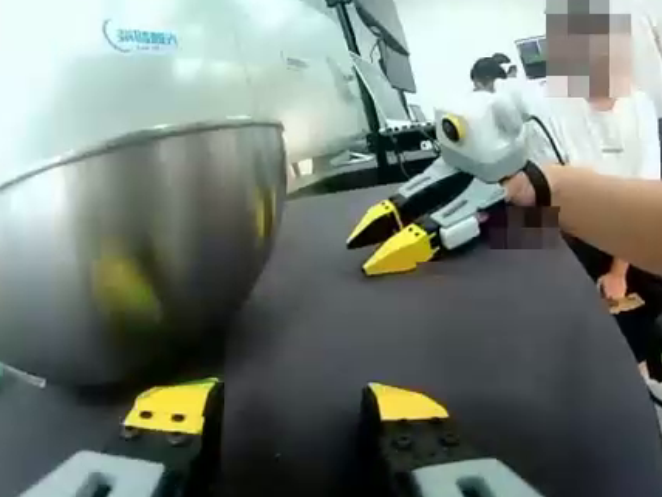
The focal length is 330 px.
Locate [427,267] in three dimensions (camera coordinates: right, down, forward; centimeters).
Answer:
(8.1, 1.5, 26.4)

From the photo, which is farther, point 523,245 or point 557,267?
point 523,245

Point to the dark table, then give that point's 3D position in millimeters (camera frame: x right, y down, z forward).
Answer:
[505,356], at (89, 53, 142)

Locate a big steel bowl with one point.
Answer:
(122, 248)

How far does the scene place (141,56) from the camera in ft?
2.013

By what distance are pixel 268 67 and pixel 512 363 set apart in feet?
4.113

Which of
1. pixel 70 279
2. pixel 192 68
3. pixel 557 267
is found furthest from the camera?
pixel 192 68

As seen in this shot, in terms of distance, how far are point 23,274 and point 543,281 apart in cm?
28.7

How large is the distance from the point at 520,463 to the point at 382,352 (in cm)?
10.1

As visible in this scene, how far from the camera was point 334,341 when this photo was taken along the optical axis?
0.192m

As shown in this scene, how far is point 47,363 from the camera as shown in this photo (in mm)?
96

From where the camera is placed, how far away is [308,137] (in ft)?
4.351

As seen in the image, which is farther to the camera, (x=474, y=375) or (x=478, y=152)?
(x=478, y=152)

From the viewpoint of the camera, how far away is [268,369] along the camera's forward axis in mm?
174

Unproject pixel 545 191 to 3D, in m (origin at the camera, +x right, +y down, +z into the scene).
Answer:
(0.208, -0.054, 0.262)

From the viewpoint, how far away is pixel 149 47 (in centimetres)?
63.2

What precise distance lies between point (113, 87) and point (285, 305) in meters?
0.674

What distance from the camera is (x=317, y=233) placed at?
1.404ft

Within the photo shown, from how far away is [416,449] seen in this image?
72mm
